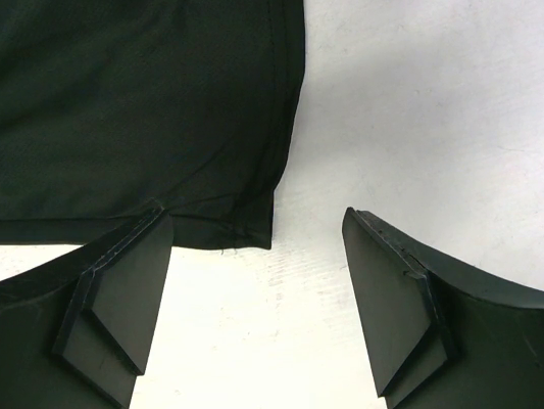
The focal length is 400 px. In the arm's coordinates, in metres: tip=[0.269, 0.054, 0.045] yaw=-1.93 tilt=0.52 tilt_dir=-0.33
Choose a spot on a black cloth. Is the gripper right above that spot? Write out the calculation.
Black cloth: at (118, 58)
Going straight down, the gripper lands at: (253, 170)
Gap right in the image ≈ -0.059 m
Gap up in the image ≈ 0.052 m
Image right, in the arm's axes = (cos(yaw), sin(yaw)) = (cos(-1.93), sin(-1.93)) = (-0.352, -0.936)
Image up, in the arm's axes = (-sin(yaw), cos(yaw)) = (0.936, -0.352)
Move = gap right · image right + gap up · image up = -0.059 · (-0.352, -0.936) + 0.052 · (0.936, -0.352) = (0.069, 0.037) m
Goal = tip + move = (0.269, 0.054) + (0.069, 0.037) = (0.338, 0.091) m
Length of the move = √(0.069² + 0.037²) = 0.078 m
Lined up (within 0.02 m)? 0.078 ≥ 0.02, so no
